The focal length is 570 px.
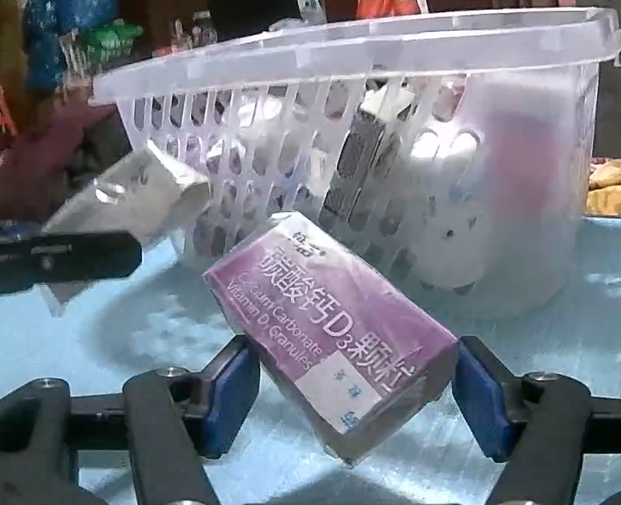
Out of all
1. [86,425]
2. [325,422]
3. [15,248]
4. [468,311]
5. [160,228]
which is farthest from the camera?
[468,311]

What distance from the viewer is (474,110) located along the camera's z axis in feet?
0.651

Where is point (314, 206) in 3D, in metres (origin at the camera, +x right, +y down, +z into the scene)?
(0.002, -0.022, 0.269)

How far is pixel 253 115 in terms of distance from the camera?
0.257 meters

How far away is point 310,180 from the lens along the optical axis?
0.262 metres

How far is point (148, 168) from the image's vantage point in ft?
0.719

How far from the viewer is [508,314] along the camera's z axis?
247mm

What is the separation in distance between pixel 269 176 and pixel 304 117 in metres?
0.043

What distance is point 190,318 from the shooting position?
30.4cm

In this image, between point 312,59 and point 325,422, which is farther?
point 312,59

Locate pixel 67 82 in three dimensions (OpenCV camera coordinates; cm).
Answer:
(-141.8, -94.9, 296.5)

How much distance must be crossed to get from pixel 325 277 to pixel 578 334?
0.145 m

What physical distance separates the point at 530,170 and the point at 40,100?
3521mm

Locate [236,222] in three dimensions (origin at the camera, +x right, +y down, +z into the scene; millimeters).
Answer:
(-40, -16, 306)

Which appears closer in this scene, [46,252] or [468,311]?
[46,252]

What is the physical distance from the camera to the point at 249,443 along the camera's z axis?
20.6 cm

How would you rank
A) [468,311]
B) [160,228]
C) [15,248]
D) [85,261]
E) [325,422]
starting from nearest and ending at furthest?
[325,422] < [15,248] < [85,261] < [160,228] < [468,311]

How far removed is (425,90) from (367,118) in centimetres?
3.1

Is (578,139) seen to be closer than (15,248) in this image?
No

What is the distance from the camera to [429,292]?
0.842 feet

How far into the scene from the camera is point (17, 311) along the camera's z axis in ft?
1.118

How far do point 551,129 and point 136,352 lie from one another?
22.0cm

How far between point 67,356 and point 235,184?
0.130 m
